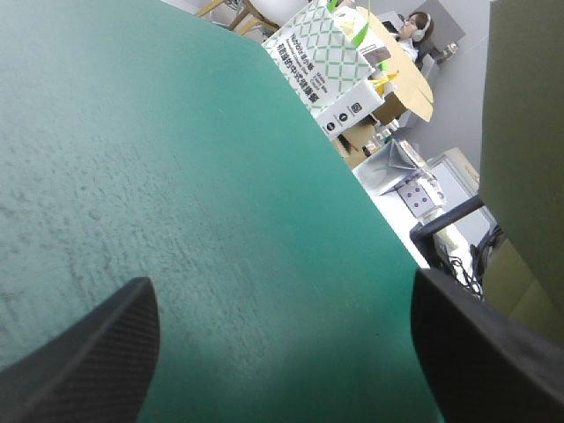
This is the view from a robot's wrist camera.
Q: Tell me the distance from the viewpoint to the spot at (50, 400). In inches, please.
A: 2.7 in
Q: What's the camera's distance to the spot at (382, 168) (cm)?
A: 89.5 cm
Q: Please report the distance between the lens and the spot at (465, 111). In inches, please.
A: 122.3 in
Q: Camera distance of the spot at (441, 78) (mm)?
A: 3123 mm
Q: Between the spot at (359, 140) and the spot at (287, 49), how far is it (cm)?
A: 28.8 cm
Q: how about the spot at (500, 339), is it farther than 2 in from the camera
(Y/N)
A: Y
